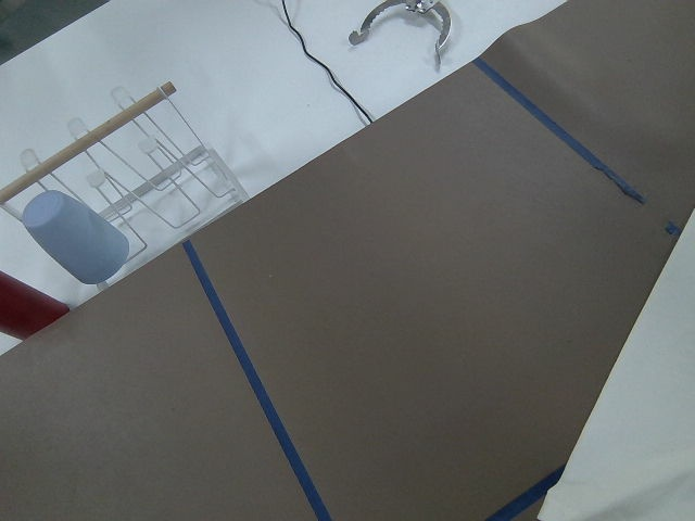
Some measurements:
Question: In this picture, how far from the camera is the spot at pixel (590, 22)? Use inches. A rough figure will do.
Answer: 23 in

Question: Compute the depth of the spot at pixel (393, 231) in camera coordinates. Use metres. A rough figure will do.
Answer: 0.52 m

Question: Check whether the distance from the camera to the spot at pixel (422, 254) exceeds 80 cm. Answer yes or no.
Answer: no

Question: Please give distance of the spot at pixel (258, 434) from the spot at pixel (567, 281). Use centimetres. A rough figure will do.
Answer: 31 cm

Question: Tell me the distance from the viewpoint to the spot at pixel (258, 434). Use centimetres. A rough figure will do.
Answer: 46 cm

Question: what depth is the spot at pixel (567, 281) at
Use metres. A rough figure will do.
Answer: 0.46 m

